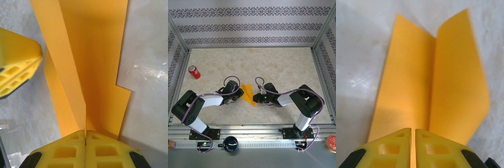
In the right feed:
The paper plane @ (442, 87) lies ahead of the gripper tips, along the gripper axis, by 0.028 meters.
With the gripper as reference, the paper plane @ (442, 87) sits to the right.
